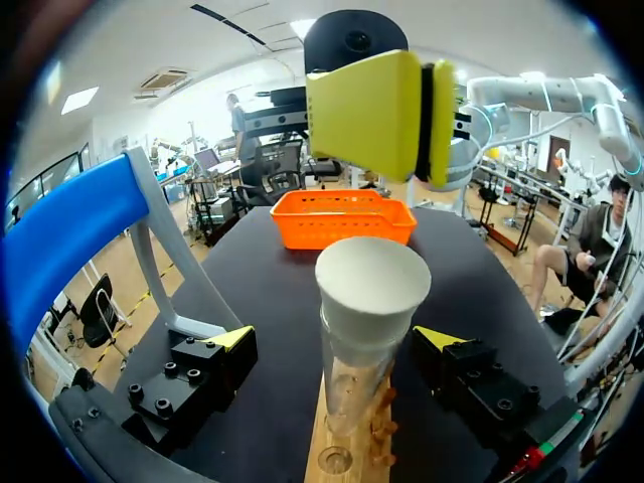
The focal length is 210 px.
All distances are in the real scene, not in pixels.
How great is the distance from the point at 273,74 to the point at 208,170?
3802 mm

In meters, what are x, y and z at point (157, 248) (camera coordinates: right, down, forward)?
(-2.221, -0.050, 2.047)

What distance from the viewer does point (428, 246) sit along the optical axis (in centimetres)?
45.3

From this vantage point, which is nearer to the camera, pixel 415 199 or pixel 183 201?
pixel 415 199

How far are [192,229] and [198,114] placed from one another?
3.765 m

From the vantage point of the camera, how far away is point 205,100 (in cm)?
359.3

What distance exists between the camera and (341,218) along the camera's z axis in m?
0.394

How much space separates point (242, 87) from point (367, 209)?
5.695 meters

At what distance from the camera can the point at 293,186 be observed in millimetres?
1750

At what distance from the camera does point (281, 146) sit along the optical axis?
5.250 feet

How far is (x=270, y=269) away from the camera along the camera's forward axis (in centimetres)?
40.3

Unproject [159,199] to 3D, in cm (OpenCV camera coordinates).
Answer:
(-16.0, -4.8, 14.5)

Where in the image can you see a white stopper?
(372, 289)

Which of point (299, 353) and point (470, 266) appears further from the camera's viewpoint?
point (470, 266)

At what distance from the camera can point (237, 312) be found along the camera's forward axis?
310 millimetres

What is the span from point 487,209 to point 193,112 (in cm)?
659.1

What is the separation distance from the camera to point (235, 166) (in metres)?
1.840

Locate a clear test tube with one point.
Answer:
[354,377]

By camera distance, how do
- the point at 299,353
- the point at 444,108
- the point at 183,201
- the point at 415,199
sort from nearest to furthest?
the point at 444,108 → the point at 299,353 → the point at 415,199 → the point at 183,201
